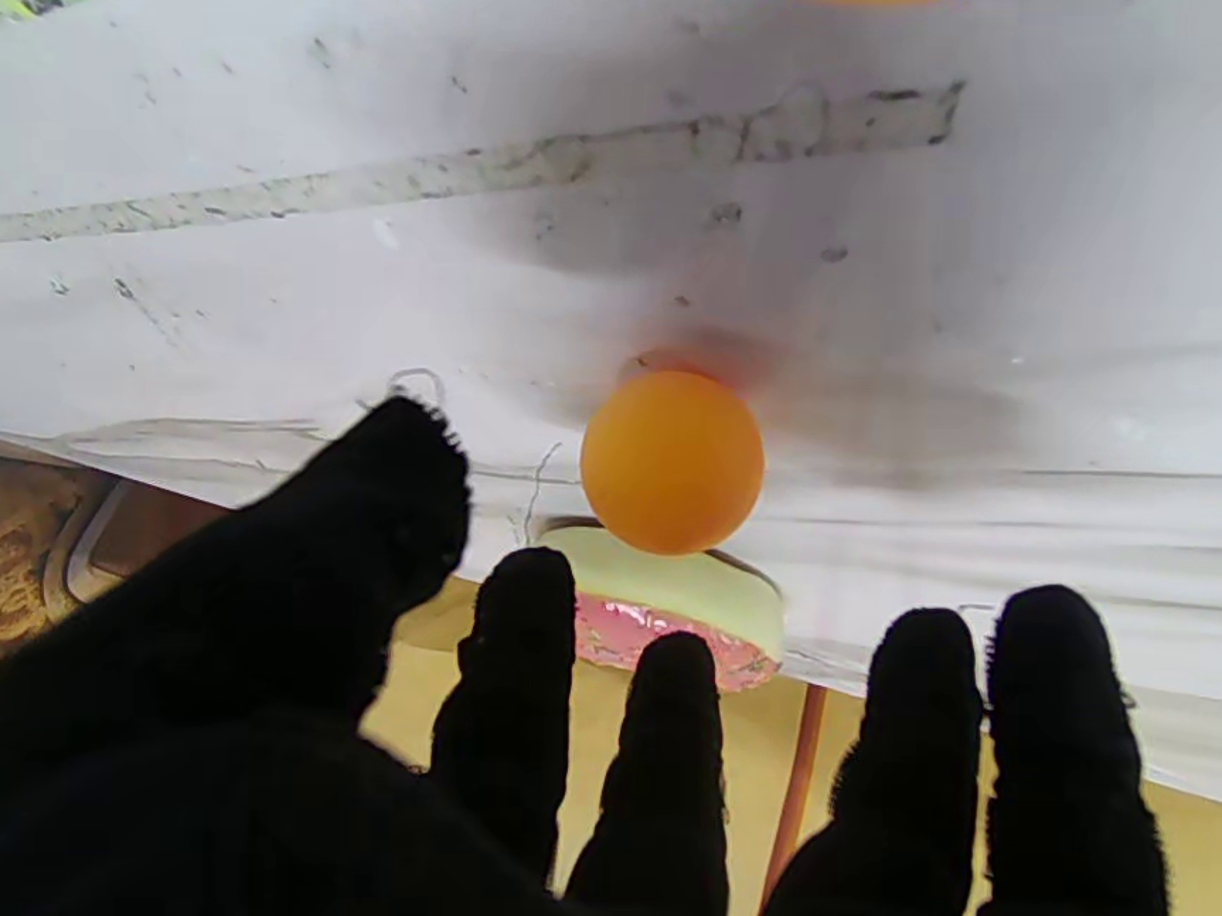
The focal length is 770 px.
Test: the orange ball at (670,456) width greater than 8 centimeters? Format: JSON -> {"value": false}
